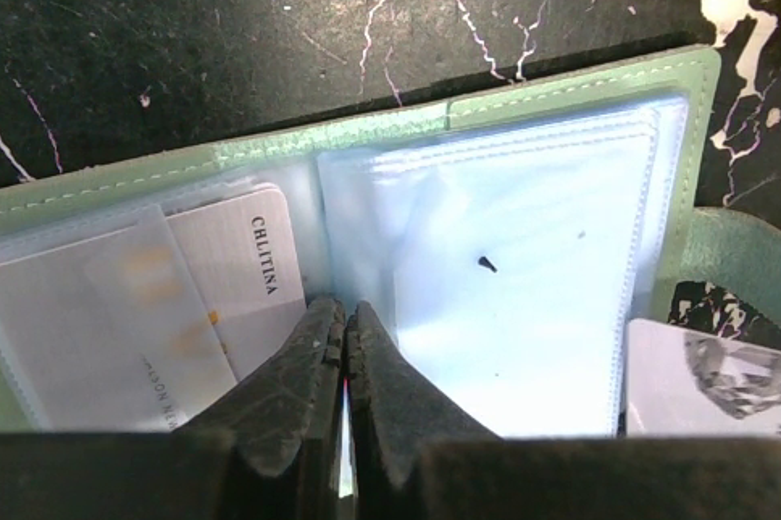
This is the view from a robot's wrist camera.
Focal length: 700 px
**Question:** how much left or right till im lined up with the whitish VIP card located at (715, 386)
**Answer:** Something like 3.1 inches right.

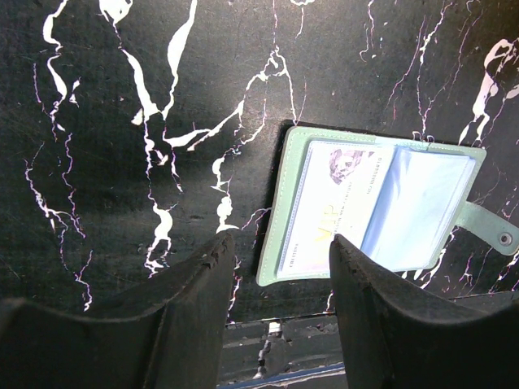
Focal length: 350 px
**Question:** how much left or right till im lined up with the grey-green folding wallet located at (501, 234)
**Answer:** Something like 6.3 inches right.

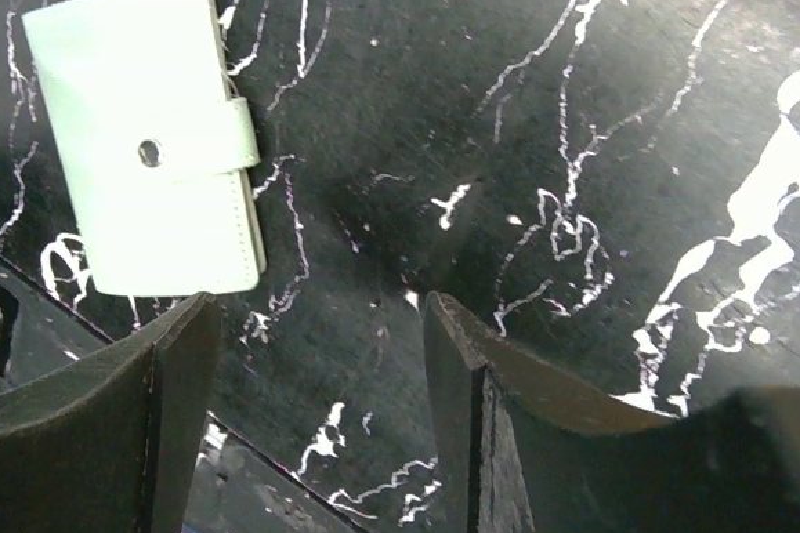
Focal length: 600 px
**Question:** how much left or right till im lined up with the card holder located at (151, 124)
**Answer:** Something like 2.3 inches left.

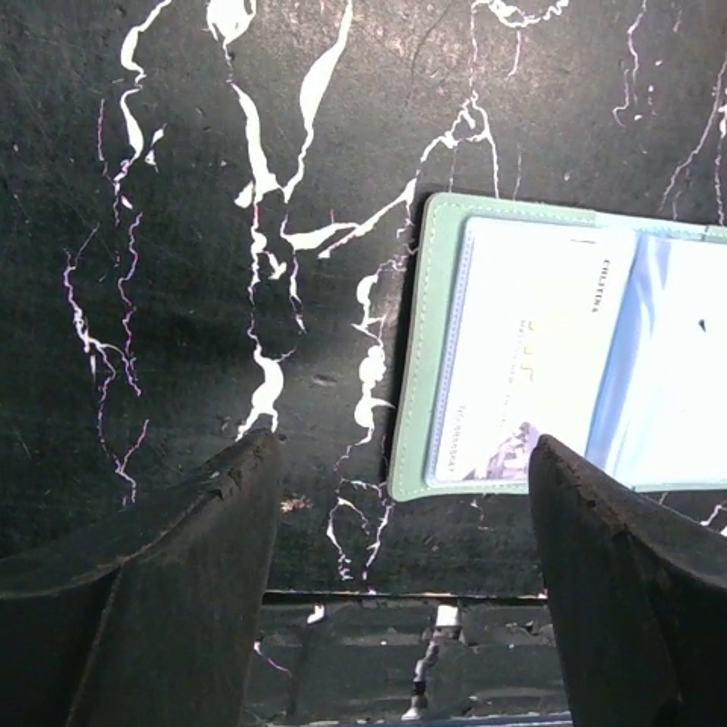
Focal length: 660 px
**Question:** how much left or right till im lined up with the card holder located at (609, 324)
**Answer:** Something like 2.7 inches right.

